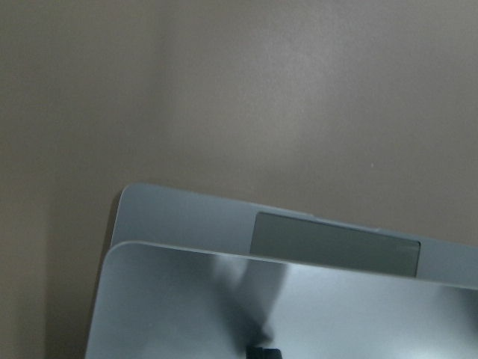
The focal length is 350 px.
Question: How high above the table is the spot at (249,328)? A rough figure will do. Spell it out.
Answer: five centimetres

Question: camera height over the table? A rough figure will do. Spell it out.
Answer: twenty-two centimetres

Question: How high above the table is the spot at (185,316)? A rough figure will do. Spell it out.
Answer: five centimetres

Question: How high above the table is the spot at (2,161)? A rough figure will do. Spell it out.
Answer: zero centimetres

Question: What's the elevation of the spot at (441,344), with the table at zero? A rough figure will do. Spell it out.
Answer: five centimetres

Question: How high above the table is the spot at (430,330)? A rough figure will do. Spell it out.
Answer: five centimetres

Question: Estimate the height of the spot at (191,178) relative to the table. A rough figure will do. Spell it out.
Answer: zero centimetres

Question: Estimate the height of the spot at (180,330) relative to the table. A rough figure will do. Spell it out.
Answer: four centimetres

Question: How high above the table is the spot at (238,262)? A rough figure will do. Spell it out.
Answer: five centimetres

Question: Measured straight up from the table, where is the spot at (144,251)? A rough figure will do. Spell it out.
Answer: five centimetres

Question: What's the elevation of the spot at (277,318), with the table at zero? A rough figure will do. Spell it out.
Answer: five centimetres

